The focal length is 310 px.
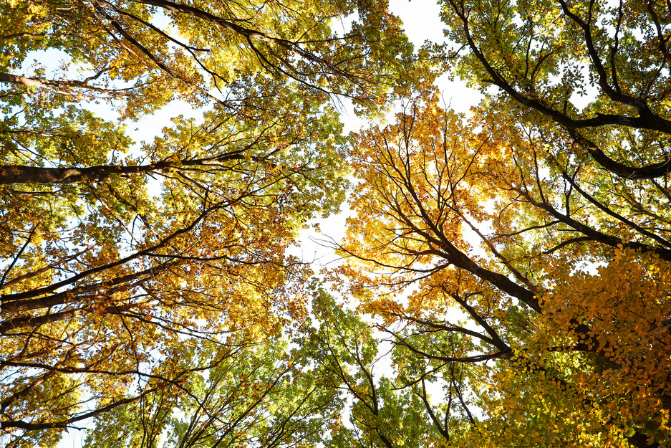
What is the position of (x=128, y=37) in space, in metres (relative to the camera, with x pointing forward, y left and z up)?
(4.28, 2.88, 2.59)

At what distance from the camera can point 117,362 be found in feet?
17.1

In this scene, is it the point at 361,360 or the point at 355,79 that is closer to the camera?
the point at 355,79

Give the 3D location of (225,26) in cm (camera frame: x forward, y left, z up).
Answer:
(410, 146, 264)

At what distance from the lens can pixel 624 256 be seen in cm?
431

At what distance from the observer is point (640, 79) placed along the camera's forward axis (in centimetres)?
614

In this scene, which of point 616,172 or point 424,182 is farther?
point 424,182

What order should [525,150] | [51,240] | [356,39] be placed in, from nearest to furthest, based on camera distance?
[51,240] < [356,39] < [525,150]

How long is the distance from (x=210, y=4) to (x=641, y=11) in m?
8.51

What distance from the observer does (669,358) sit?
368cm

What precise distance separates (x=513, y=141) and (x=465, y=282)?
3532mm

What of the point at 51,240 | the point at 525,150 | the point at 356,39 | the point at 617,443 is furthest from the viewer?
the point at 525,150

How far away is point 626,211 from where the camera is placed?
8.37 metres

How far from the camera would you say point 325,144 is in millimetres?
8438

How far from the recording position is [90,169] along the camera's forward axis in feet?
16.2

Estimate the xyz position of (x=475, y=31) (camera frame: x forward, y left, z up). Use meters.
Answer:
(6.92, -3.17, 4.36)

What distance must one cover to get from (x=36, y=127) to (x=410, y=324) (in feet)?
32.3

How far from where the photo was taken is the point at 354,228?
8018mm

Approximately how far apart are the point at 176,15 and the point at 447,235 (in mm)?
7937

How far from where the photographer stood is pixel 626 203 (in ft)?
27.3

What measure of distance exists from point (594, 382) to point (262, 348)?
7.21m

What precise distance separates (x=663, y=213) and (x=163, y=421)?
40.4 feet

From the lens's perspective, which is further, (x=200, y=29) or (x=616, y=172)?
(x=200, y=29)
